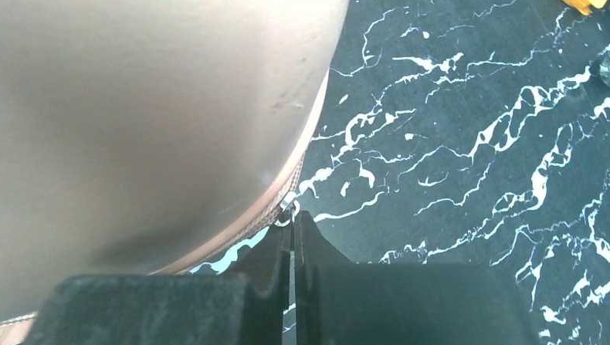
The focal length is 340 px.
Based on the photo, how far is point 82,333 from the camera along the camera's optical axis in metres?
0.03

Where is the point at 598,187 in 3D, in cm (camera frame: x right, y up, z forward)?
(25.5, -1.3, 29.2)

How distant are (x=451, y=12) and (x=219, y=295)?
0.33 meters

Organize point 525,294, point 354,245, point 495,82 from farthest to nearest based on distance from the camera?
1. point 495,82
2. point 525,294
3. point 354,245

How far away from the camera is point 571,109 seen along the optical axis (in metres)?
0.30

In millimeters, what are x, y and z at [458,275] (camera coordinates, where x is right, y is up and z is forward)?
(16, -11, 34)

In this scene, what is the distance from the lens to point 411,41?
0.912 feet

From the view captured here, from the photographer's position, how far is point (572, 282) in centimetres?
27.4

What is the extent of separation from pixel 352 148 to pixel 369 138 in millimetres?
16

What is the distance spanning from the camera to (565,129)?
0.29 m

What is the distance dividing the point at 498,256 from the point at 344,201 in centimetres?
13.3

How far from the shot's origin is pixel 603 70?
302 millimetres

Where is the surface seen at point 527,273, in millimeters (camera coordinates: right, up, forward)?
(178, -81, 268)

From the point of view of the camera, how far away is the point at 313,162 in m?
0.25

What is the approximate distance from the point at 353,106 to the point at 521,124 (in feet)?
0.49

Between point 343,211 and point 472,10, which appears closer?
point 343,211

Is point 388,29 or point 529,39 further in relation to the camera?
point 529,39

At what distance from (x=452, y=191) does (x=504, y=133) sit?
0.07 meters

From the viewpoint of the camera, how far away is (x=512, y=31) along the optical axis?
11.77 inches

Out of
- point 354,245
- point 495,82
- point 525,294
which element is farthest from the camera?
point 495,82

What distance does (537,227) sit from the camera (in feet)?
0.90

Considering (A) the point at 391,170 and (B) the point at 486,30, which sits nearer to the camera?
(A) the point at 391,170
